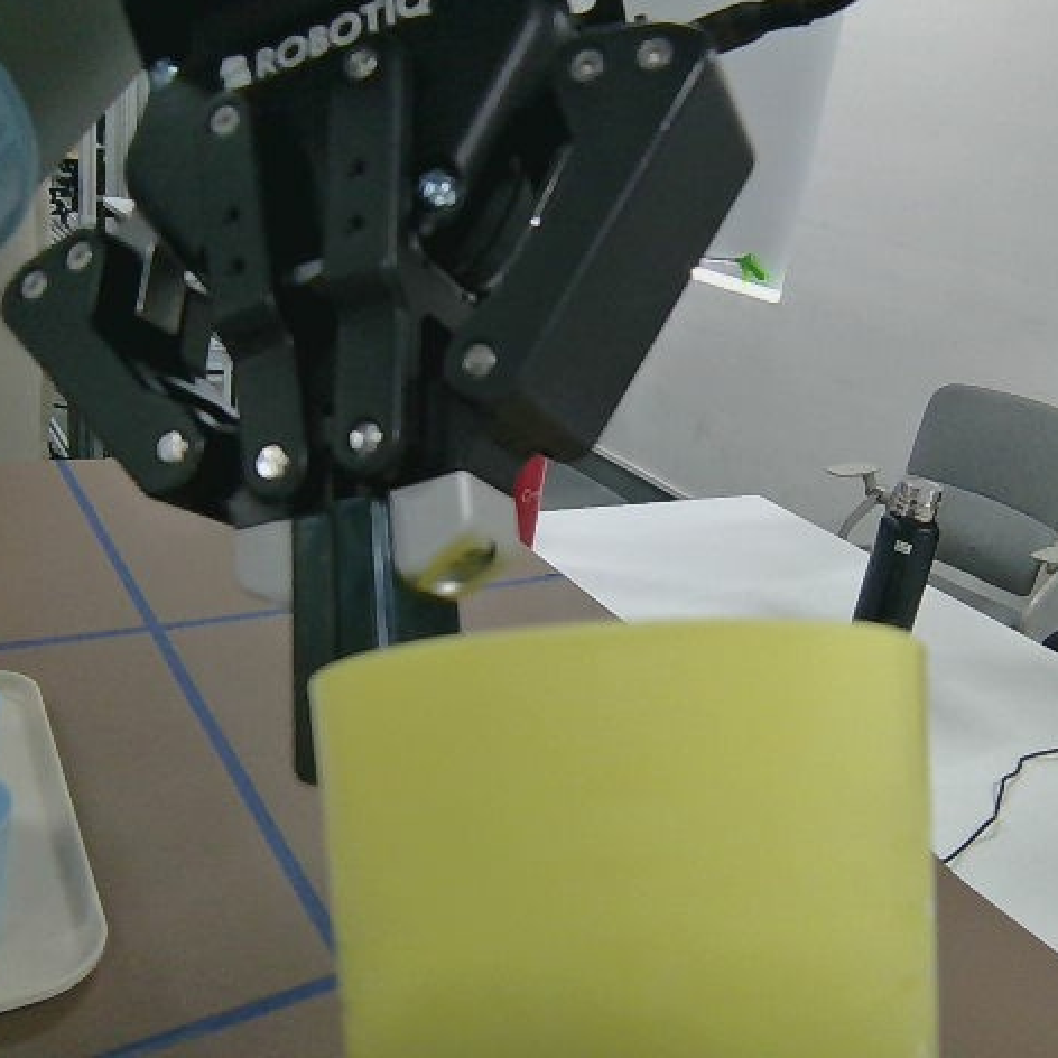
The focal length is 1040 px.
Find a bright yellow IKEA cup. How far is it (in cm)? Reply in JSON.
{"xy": [619, 839], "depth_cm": 10.8}
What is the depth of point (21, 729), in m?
0.687
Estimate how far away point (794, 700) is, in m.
0.109
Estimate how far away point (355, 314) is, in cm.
15.4
